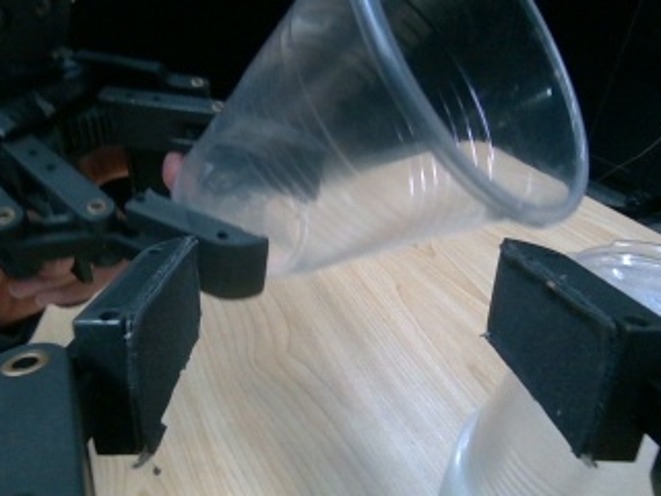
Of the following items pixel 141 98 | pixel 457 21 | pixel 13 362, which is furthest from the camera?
pixel 141 98

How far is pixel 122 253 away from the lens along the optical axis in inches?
4.88

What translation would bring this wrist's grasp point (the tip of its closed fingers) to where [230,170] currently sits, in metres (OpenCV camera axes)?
(-0.028, -0.027, 0.004)

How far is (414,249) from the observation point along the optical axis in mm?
419

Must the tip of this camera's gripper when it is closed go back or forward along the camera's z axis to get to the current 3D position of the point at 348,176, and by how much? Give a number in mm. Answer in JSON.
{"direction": "back", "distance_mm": 26}

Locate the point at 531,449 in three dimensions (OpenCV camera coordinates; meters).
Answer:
(0.058, 0.058, 0.133)

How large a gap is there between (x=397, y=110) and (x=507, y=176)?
4.7 cm

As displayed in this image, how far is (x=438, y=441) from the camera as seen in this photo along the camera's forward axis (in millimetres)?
276

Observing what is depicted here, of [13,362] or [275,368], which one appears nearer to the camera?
[13,362]

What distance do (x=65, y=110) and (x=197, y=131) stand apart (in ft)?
0.154

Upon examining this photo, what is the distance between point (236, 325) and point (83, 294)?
17.2cm

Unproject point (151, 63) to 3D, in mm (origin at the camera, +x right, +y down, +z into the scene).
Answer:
(-74, -77, 181)

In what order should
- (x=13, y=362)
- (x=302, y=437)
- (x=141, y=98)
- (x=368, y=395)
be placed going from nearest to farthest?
(x=13, y=362) < (x=141, y=98) < (x=302, y=437) < (x=368, y=395)

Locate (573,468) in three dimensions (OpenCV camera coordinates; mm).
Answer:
(64, 58, 123)

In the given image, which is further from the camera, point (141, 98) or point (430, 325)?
point (430, 325)

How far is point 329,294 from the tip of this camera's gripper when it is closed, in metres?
0.265

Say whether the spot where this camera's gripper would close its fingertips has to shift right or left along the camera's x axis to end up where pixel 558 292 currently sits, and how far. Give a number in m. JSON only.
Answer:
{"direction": "right", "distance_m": 0.038}

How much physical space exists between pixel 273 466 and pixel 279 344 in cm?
9.2

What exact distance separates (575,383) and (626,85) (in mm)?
1482

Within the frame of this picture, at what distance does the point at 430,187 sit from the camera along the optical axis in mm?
76

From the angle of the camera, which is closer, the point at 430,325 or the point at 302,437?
the point at 302,437

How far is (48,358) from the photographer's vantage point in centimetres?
6.1

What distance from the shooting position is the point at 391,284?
384 millimetres

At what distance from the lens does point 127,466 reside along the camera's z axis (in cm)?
26.3

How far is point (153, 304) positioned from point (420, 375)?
0.885ft

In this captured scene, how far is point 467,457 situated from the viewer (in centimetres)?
17.2

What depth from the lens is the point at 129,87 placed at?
17.4 centimetres
